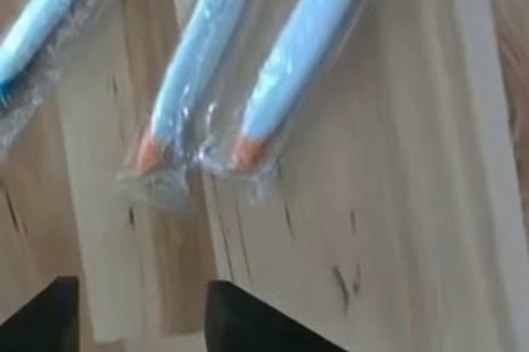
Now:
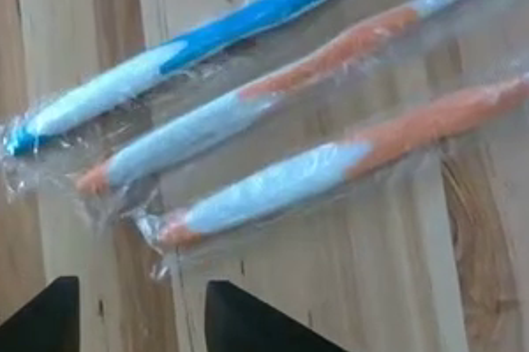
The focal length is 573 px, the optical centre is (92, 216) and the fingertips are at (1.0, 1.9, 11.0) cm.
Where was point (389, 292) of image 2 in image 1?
[438, 181]
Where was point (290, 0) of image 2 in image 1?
out of view
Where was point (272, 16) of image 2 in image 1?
out of view
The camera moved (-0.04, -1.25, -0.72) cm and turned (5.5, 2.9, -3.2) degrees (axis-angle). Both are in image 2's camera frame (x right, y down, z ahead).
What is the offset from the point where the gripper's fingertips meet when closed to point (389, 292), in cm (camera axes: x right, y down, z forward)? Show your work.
Same point in image 1: (438, 181)
Lens distortion: small
With the camera's turn undone = (438, 181) rotated by (-5.5, -2.9, 3.2) degrees = (400, 254)
Parallax in y = 254 - 292 = -38 px
Pixels from centre = 254 - 216 = 38 px
Depth = (focal length · move down - pixels from centre · move ahead) / parallax = (573 · (-1.25) - 38 · (-0.72)) / (-38) = (-716.25 - (-27.36)) / (-38) = -688.89 / (-38) = 18.1 cm
Right of the camera = (x - centre x) · depth / focal length = (389 - 92) · 18.1 / 573 = 9.4 cm
Down from the camera = (y - centre y) · depth / focal length = (292 - 216) · 18.1 / 573 = 2.4 cm
From the fingertips = (right, down, depth) - fingertips = (9.4, 2.4, 18.1) - (1.0, 1.9, 11.0) = (8.4, 0.5, 7.1) cm
Between the fingers? no
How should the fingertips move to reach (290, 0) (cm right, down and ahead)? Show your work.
Same point in image 1: out of view, so can't triangulate
Estimated depth ≈ 18.6 cm
Right of the camera = (x - centre x) · depth / focal length = (290 - 92) · 18.6 / 573 = 6.4 cm
Down from the camera = (y - centre y) · depth / focal length = (0 - 216) · 18.6 / 573 = -7.0 cm
From the fingertips = (right, down, depth) - fingertips = (6.4, -7.0, 18.6) - (1.0, 1.9, 11.0) = (5.4, -8.9, 7.6) cm
Between the fingers? no
